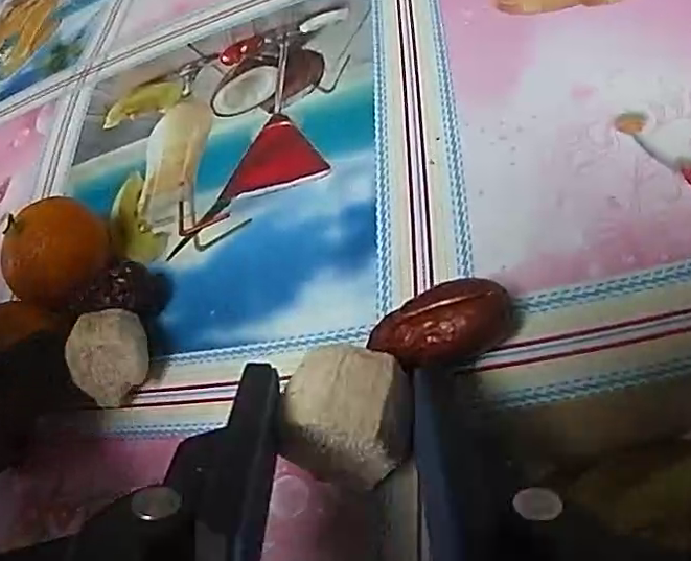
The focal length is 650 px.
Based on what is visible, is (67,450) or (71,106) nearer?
(67,450)

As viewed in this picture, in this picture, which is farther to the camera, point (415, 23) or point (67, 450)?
point (415, 23)

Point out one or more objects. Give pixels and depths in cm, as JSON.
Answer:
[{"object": "pale rough chunk", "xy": [348, 417], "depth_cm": 11.0}]

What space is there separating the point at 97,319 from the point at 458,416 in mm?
103

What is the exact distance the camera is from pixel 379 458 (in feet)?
0.370

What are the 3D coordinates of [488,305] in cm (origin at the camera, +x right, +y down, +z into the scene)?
(2.9, 0.5, 12.7)

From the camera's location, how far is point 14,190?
0.792 feet

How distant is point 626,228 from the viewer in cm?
13.1

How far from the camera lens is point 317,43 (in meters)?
0.201

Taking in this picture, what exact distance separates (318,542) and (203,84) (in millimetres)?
159

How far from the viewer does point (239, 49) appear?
8.53 inches

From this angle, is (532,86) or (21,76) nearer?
(532,86)

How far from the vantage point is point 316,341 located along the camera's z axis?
0.493 feet

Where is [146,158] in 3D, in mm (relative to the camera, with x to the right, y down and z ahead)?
(-68, -41, 210)

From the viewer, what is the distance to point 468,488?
8.2 centimetres

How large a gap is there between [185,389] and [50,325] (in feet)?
0.162

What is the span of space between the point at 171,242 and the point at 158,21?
12.7cm

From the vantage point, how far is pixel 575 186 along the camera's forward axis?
141 mm
